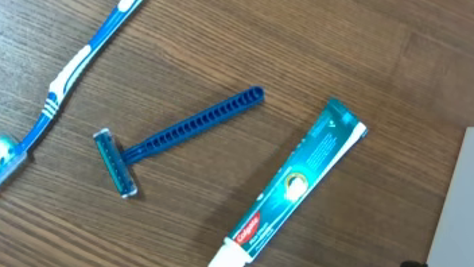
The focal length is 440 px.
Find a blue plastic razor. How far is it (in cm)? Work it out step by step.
Location: (236, 104)
Endpoints: (106, 167), (263, 93)
Apparent span = sqrt((263 - 106)^2 + (167 - 93)^2) = 174 px
Physical span ≈ 11.2 cm
Distance from the camera = focal length * physical span / apparent span = 440 * 11.2 / 174 = 28.3 cm
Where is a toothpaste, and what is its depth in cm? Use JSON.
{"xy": [335, 132], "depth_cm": 29.6}
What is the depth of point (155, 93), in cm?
28.9
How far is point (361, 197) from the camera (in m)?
0.305
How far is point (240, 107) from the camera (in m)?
0.287
